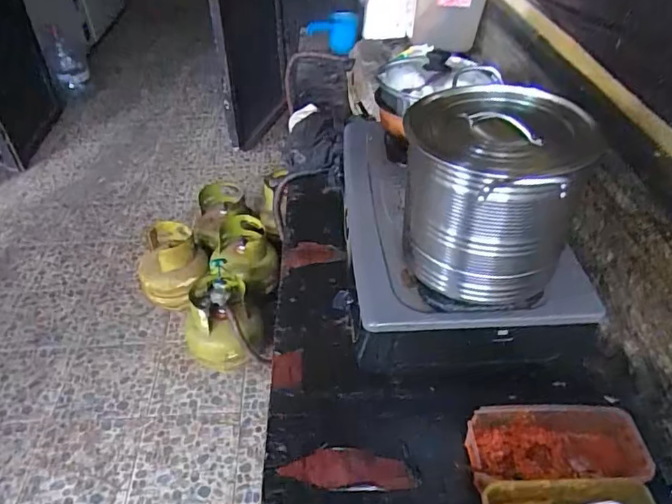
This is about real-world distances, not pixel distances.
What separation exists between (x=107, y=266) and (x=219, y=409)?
0.91 m

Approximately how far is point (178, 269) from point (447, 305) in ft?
4.20

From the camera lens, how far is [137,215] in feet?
8.23

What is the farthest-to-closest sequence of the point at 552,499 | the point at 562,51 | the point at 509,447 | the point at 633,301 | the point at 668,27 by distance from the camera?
the point at 562,51
the point at 668,27
the point at 633,301
the point at 509,447
the point at 552,499

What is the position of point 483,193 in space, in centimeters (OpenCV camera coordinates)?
(19.7, -7.8, 70.6)

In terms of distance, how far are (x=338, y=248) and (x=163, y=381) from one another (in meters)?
0.89

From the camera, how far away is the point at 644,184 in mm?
954

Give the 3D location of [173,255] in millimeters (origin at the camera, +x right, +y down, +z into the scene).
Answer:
(-589, 11, 1925)

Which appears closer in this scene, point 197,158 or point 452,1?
point 452,1

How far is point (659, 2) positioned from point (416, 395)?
1023mm

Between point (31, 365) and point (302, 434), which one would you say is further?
point (31, 365)

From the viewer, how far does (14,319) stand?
2.03 meters

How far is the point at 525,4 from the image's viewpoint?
1468 millimetres

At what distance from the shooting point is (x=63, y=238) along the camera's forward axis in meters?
2.40

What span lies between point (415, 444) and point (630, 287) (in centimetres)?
50.1

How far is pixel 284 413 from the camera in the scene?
36.67 inches

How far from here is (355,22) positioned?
208.6 centimetres

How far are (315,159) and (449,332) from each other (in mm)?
713

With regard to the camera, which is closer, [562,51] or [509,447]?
[509,447]

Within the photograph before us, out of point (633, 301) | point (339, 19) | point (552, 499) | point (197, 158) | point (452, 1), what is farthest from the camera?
point (197, 158)

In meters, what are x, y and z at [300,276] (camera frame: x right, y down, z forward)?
(-0.080, 0.055, 1.185)

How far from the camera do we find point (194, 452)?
155.8 centimetres

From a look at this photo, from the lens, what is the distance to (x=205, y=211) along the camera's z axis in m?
2.21
